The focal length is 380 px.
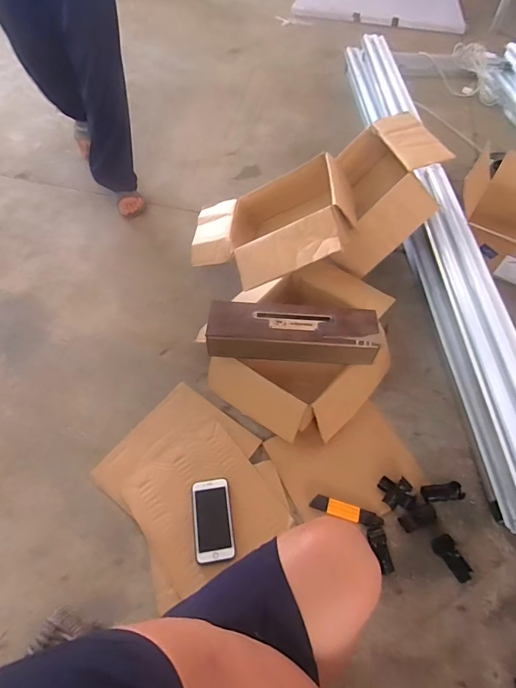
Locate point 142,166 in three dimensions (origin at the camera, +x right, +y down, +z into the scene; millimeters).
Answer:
(-451, -693, 1491)

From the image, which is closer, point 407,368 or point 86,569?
point 86,569

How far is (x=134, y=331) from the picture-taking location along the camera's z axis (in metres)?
1.069

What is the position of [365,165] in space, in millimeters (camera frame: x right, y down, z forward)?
(354, -590, 1264)

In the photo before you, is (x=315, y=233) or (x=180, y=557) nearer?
(x=180, y=557)

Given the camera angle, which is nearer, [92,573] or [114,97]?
[92,573]

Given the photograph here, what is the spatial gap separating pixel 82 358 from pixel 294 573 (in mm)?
821

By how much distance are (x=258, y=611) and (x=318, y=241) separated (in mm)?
829

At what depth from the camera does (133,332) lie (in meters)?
1.064

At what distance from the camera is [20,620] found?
0.681 metres

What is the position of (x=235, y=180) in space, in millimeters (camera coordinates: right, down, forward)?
(-96, -686, 1599)

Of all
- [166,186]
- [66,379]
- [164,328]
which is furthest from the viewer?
[166,186]

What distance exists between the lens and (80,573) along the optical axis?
2.415ft

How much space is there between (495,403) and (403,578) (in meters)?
0.397

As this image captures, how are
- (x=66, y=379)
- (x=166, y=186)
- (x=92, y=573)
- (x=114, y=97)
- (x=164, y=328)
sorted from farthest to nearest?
(x=166, y=186) > (x=114, y=97) > (x=164, y=328) > (x=66, y=379) > (x=92, y=573)

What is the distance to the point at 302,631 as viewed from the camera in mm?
375

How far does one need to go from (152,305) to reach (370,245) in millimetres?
653

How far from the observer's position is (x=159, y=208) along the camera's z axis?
1.406 metres

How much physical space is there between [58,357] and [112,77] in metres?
0.862

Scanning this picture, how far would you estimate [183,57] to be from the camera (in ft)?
7.274

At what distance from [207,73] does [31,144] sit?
1078mm

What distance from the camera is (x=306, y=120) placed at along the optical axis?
188.0 cm

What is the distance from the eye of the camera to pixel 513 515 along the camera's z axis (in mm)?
746
